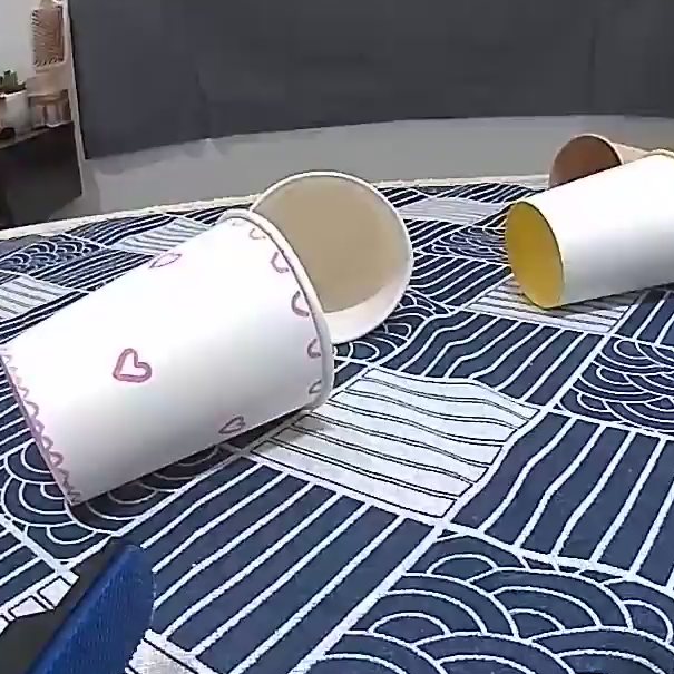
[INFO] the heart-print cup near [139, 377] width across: 5.7 cm
